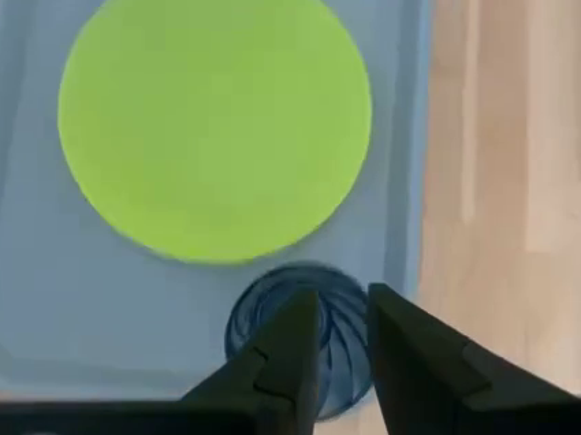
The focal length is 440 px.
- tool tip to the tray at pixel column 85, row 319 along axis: 20.4 centimetres.
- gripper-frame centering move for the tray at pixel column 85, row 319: 17.5 centimetres left; 12.9 centimetres down.
